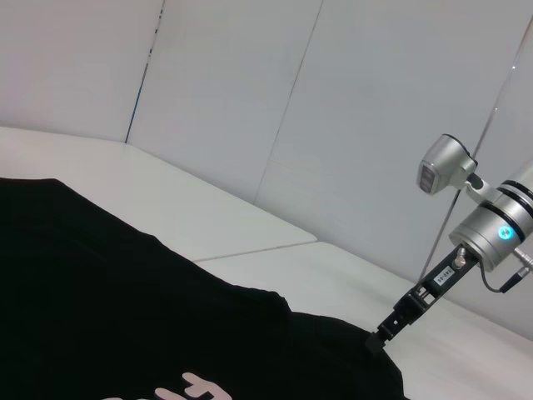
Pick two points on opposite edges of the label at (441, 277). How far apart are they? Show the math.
Actual size ≈ 2.1 cm
Opposite edges: (437, 283), (451, 268)
Size in the image = √((451 - 437)² + (283 - 268)²) = 21 px
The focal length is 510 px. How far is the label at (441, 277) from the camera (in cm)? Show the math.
Distance = focal length · actual size / size in the image = 510 · 2.1 / 21 = 51.0 cm
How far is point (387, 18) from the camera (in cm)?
90.5
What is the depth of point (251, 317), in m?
0.535
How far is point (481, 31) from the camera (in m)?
0.841
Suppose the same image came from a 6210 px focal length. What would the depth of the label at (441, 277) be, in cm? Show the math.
Distance = focal length · actual size / size in the image = 6210 · 2.1 / 21 = 621.0 cm
